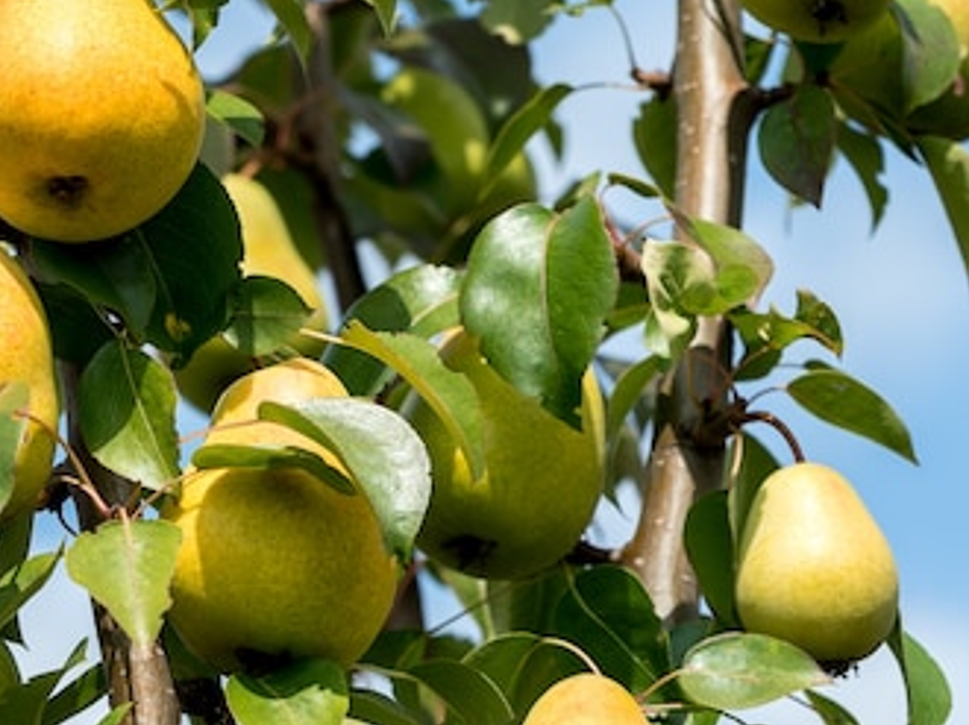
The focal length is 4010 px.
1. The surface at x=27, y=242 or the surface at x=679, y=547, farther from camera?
The surface at x=679, y=547
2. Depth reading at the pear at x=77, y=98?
1.112m
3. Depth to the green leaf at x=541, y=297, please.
1.271m
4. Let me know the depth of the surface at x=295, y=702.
1.117m
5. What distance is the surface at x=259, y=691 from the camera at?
1.126m
